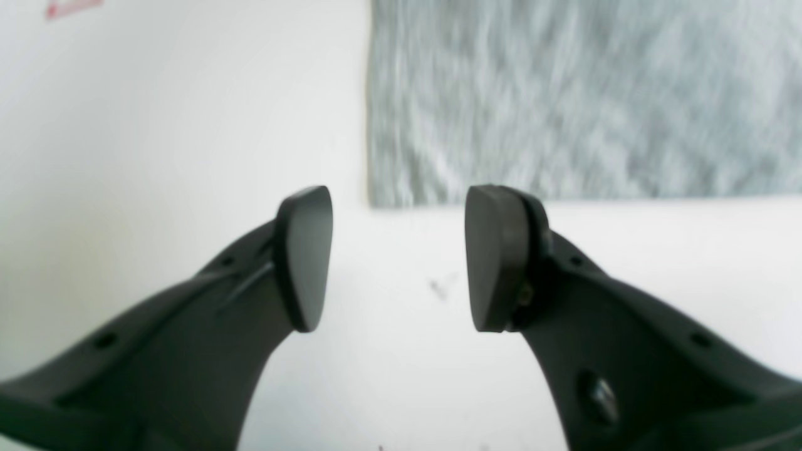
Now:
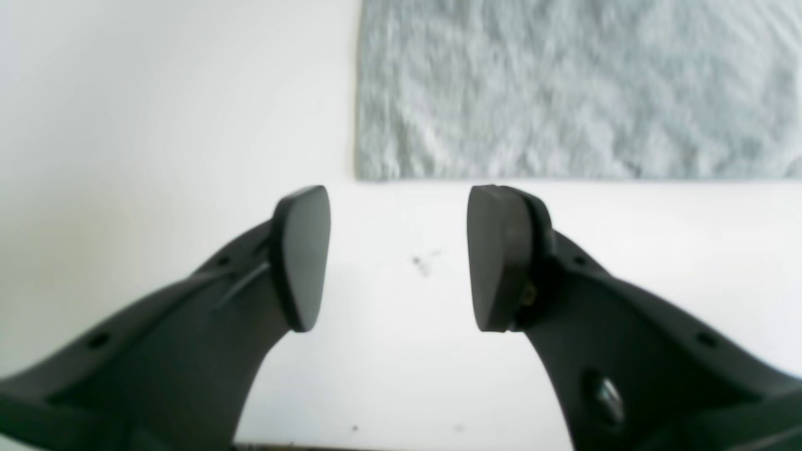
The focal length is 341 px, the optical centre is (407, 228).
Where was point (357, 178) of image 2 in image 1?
[371, 206]
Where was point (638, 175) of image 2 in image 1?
[654, 194]
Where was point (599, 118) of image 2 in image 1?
[612, 141]
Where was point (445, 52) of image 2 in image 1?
[452, 82]
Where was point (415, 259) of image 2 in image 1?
[431, 288]
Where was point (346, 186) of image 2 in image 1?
[359, 212]
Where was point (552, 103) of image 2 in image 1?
[562, 128]
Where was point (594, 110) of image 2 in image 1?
[606, 133]
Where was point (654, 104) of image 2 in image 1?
[667, 124]
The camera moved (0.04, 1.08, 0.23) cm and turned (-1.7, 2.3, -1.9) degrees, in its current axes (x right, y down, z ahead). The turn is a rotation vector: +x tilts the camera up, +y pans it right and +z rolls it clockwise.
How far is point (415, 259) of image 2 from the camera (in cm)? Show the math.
Same point in image 1: (431, 288)
Lens distortion: small
Without the rotation = (431, 288) rotated by (1.7, -2.3, 1.9) degrees = (415, 278)
Parallax in y = 278 - 259 = 19 px
Pixels from centre = 278 - 228 = 50 px
Depth = (focal length × move down - pixels from centre × move ahead) / parallax = (341 × 1.08 - 50 × 0.23) / 19 = (368.28 - 11.5) / 19 = 356.78 / 19 = 18.8 cm
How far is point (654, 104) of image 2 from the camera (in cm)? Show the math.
Same point in image 1: (667, 124)
Lens distortion: small
Without the rotation = (667, 124) rotated by (1.7, -2.3, 1.9) degrees = (652, 124)
Parallax in y = 124 - 104 = 20 px
Pixels from centre = 124 - 228 = -104 px
Depth = (focal length × move down - pixels from centre × move ahead) / parallax = (341 × 1.08 - (-104) × 0.23) / 20 = (368.28 - (-23.92)) / 20 = 392.2 / 20 = 19.6 cm
